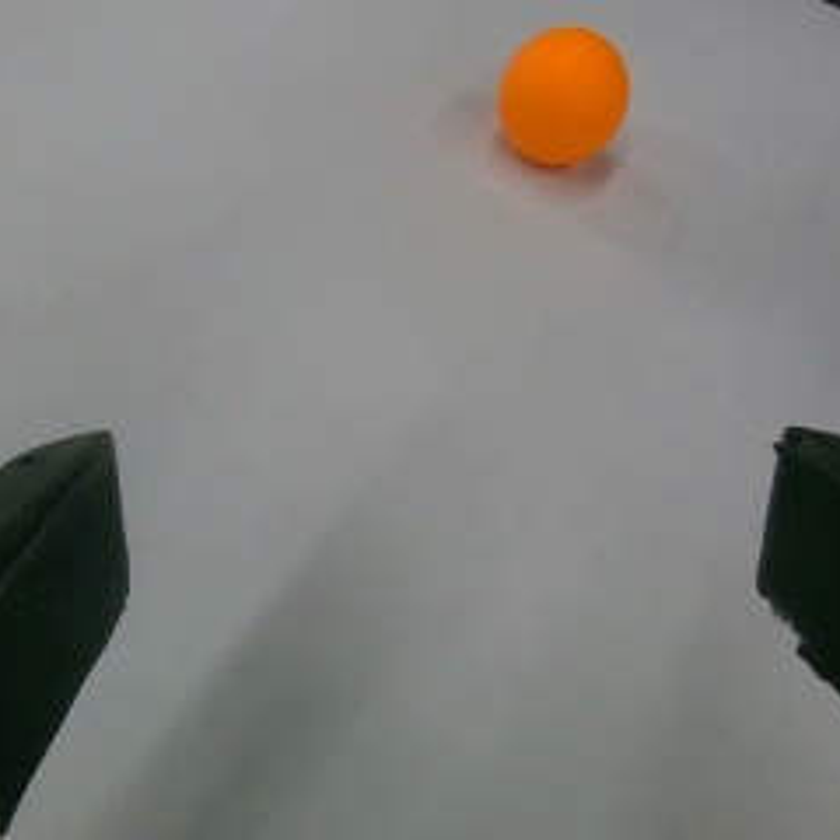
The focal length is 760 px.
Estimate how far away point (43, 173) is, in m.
0.215
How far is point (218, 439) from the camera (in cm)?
17.6
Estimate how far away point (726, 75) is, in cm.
29.4
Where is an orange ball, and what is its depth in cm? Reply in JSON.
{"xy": [565, 78], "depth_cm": 22.1}
